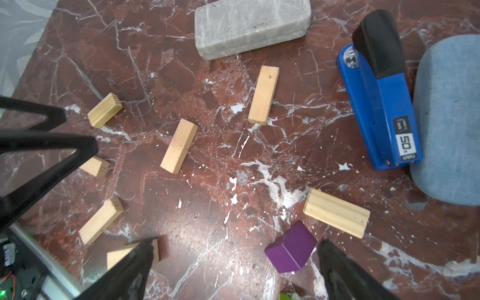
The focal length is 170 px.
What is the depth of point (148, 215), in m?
0.261
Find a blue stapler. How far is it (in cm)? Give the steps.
Position in the image: (370, 60)
Endpoints: (361, 22), (398, 167)
Size in pixels = √((398 − 361)² + (167 − 22)²) = 150 px
Real size ≈ 14.1 cm
Distance = focal length × real size / size in pixels = 170 × 14.1 / 150 = 16.0 cm
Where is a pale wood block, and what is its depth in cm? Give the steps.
Position in the image: (260, 106)
Endpoints: (256, 123), (271, 66)
Size in pixels = √((271 − 256)² + (123 − 66)²) = 59 px
Real size ≈ 7.8 cm
Distance = focal length × real size / size in pixels = 170 × 7.8 / 59 = 22.5 cm
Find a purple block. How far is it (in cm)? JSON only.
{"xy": [289, 252], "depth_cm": 17.9}
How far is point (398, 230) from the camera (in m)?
0.183
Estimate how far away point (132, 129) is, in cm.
29.6
